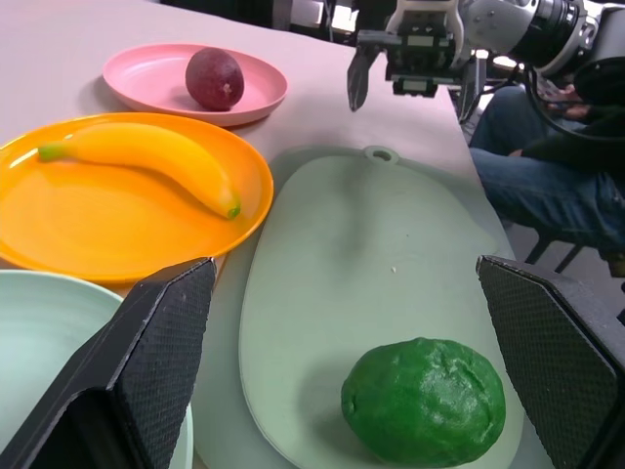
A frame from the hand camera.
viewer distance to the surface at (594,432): 6.2 cm
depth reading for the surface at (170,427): 7.2 cm
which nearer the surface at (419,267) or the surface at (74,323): the surface at (74,323)
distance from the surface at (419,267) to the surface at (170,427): 22.9 cm
